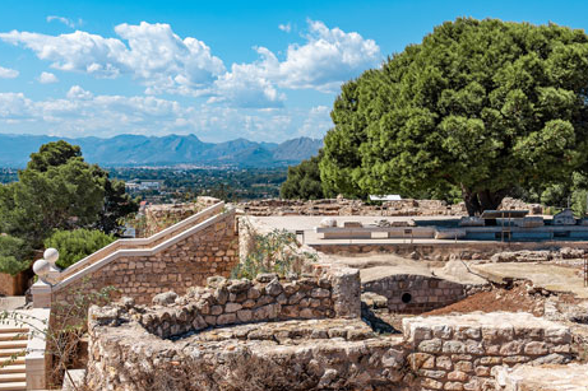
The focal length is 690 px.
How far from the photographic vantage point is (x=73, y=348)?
14640 mm

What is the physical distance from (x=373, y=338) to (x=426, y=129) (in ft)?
57.7

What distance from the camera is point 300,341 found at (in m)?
5.51

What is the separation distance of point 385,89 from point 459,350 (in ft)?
70.5

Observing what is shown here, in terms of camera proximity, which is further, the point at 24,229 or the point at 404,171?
the point at 24,229

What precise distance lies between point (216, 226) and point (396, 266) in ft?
29.0

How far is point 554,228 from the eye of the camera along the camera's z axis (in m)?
21.8

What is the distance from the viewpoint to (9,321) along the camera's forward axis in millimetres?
17334

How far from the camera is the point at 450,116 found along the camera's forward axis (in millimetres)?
22034

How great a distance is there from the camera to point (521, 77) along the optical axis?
22.2m

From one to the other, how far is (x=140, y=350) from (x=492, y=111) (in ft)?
61.4

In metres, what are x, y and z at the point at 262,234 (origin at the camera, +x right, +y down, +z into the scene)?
(-0.72, 0.94, 16.21)

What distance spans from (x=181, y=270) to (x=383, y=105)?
10103mm

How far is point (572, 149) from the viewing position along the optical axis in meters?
21.8

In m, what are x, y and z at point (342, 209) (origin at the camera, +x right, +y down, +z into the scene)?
(2.36, 0.69, 32.60)

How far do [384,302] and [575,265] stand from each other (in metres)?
7.53

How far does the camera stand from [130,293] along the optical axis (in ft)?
65.3

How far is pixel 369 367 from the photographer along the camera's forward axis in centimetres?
478

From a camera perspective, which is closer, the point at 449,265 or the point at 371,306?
the point at 371,306

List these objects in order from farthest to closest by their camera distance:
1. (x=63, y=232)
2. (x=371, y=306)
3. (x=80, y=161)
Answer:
(x=80, y=161) > (x=63, y=232) > (x=371, y=306)

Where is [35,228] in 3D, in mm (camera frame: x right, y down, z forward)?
(-12506, 1686, 34693)

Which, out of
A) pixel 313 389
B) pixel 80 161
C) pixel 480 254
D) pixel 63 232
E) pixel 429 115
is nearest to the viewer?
pixel 313 389

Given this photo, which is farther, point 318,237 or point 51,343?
point 318,237
